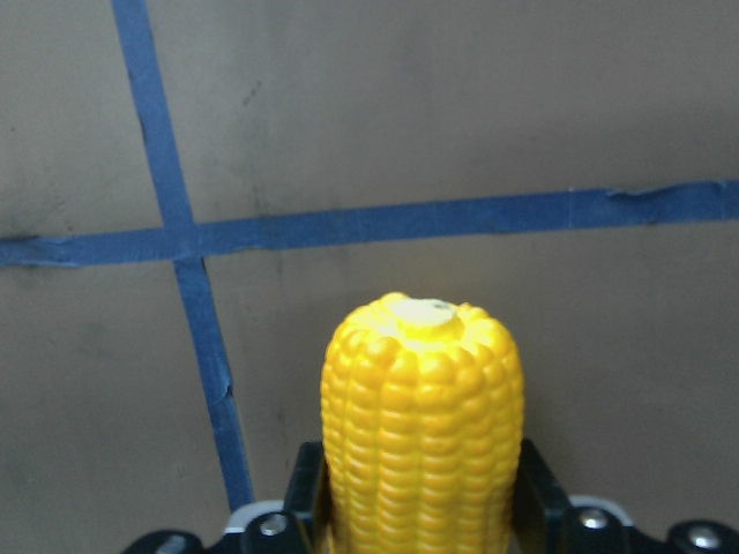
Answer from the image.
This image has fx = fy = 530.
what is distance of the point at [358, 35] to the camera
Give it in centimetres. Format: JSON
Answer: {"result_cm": 13.7}
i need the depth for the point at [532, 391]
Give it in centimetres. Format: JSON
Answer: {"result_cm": 15.7}
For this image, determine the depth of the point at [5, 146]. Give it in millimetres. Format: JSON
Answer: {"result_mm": 165}
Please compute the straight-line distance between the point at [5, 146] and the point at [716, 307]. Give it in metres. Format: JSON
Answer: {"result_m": 0.212}
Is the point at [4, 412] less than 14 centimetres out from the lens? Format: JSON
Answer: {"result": false}
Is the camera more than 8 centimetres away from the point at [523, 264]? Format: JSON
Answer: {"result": true}
